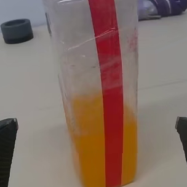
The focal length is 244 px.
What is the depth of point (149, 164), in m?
0.189
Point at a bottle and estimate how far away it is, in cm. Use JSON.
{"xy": [96, 79], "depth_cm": 13.3}
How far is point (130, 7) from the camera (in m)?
0.118
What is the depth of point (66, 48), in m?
0.127
